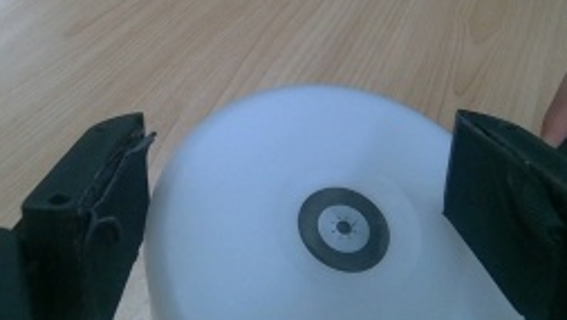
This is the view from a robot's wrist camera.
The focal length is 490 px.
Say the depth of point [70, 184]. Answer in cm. ~7.0 cm
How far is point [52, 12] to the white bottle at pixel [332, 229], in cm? ~27.6 cm
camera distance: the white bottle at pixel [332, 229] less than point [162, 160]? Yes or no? yes
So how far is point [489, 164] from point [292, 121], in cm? ~3.8 cm
